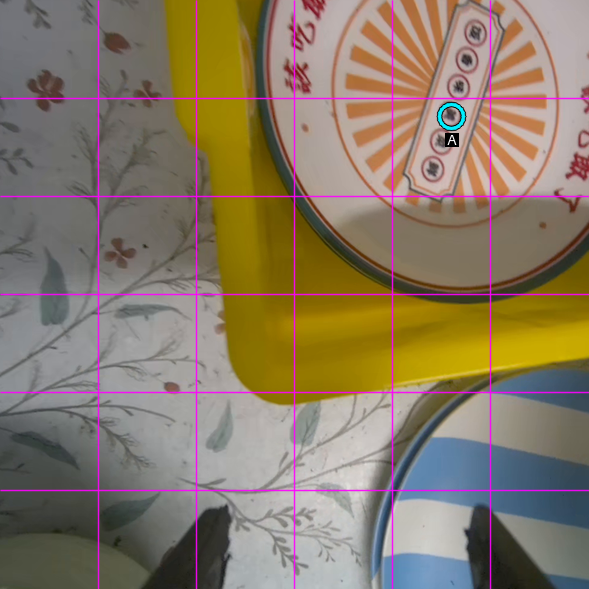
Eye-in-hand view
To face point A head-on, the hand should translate 5.9 centimeters right and 7.1 centimeters up.
